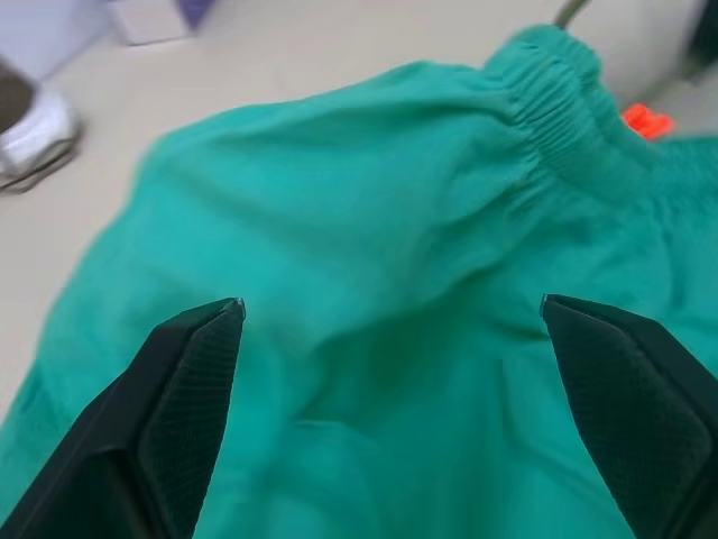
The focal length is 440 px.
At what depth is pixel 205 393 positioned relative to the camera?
0.08 m

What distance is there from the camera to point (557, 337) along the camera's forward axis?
0.322 feet

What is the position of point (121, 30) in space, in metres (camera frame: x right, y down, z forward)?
(-0.266, -0.271, 0.491)

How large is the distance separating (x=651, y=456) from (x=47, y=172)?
0.46 meters

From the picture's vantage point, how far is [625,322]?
78 millimetres

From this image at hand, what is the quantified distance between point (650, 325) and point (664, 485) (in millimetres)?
26

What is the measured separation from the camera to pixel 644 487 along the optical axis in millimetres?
69

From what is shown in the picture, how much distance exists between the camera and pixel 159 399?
0.06 metres

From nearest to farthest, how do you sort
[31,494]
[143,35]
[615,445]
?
[31,494] → [615,445] → [143,35]

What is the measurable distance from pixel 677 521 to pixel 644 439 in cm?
1.1

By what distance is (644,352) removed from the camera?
0.230 feet

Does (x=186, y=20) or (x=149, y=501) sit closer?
(x=149, y=501)

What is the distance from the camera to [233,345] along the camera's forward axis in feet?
0.32

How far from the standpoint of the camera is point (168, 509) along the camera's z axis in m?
0.07

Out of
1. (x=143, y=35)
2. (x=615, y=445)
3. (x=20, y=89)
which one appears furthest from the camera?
(x=143, y=35)

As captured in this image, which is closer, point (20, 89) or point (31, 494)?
point (31, 494)

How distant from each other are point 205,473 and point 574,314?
0.08m

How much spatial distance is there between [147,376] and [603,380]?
0.08 m

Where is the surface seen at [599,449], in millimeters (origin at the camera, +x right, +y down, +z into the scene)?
(45, 33, 81)

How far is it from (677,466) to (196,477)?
0.244ft

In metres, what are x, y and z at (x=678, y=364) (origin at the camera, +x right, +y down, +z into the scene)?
(0.049, 0.014, 0.067)

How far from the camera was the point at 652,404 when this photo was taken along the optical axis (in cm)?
6.7
